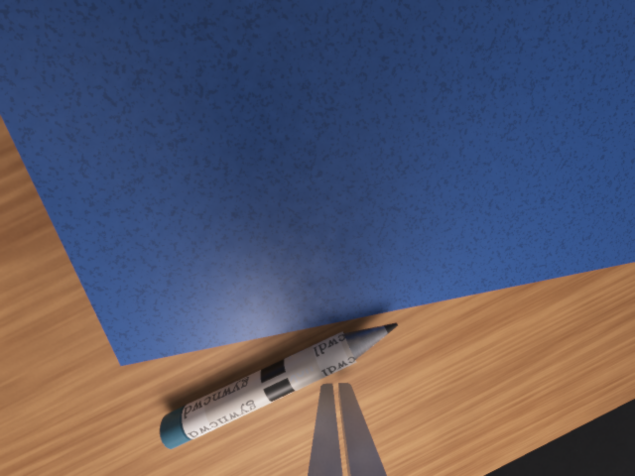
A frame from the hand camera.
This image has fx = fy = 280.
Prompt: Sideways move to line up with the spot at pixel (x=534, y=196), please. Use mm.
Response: Probably 82 millimeters to the right.

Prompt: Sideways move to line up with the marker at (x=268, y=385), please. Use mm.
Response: Probably 28 millimeters to the left.

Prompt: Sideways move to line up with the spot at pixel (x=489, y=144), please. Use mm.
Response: Probably 56 millimeters to the right.

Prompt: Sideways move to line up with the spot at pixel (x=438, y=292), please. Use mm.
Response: Probably 46 millimeters to the right.

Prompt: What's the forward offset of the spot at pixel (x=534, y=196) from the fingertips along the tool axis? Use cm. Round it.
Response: Roughly 2 centimeters ahead of the tips.

